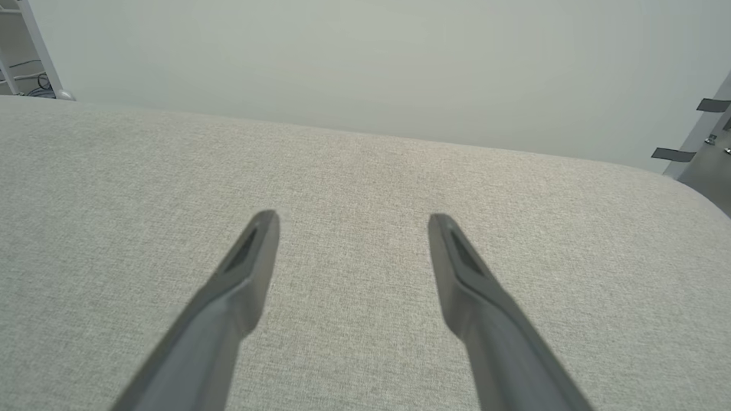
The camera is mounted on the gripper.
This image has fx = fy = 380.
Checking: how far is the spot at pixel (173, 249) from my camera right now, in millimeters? 273 millimeters
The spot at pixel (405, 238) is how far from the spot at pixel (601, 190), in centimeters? 24.0 centimeters
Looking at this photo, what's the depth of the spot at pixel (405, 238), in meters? 0.311 meters
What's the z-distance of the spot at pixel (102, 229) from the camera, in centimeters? 28.1 centimeters
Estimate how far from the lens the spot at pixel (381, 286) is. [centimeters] 27.0 centimeters
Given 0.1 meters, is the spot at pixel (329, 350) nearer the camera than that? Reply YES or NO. NO
